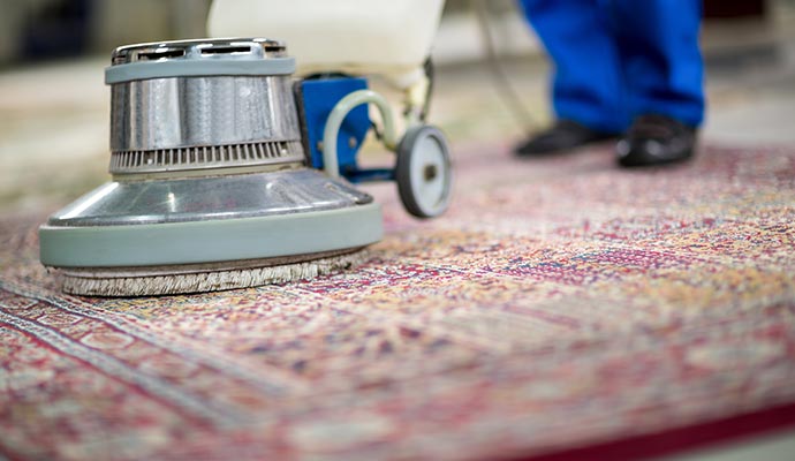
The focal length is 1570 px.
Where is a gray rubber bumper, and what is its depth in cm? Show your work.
Position in the image: (210, 240)
Endpoints: (42, 251), (380, 226)
Size in the image = √((380 - 42)² + (251 - 226)²) = 339 px
Physical size ≈ 41.8 cm
Depth = focal length · physical size / size in the image = 1570 · 41.8 / 339 = 193.6 cm
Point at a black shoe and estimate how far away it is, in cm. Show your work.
Position in the image: (560, 140)
Endpoints: (514, 150), (613, 134)
Size in the image = √((613 - 514)² + (150 - 134)²) = 100 px
Physical size ≈ 21.0 cm
Depth = focal length · physical size / size in the image = 1570 · 21.0 / 100 = 329.7 cm
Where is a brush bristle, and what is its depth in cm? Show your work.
Position in the image: (209, 278)
Endpoints: (63, 289), (365, 257)
Size in the image = √((365 - 63)² + (289 - 257)²) = 304 px
Physical size ≈ 37.8 cm
Depth = focal length · physical size / size in the image = 1570 · 37.8 / 304 = 195.2 cm
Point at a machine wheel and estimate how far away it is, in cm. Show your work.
Position in the image: (424, 172)
Endpoints: (422, 125), (425, 217)
Size in the image = √((425 - 422)² + (217 - 125)²) = 92 px
Physical size ≈ 12.8 cm
Depth = focal length · physical size / size in the image = 1570 · 12.8 / 92 = 218.4 cm
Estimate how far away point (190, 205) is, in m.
1.93
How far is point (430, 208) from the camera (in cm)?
220.0
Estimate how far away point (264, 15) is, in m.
2.20
